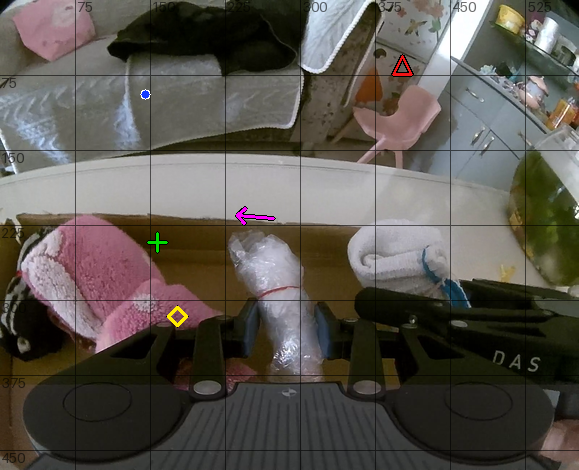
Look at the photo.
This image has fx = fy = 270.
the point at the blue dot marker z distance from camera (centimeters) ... 65.7
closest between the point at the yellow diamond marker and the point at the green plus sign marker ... point at the yellow diamond marker
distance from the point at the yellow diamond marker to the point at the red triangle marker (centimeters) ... 142.7
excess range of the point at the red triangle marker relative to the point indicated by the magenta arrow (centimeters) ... 77.5
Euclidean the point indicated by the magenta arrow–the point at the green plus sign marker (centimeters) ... 8.6
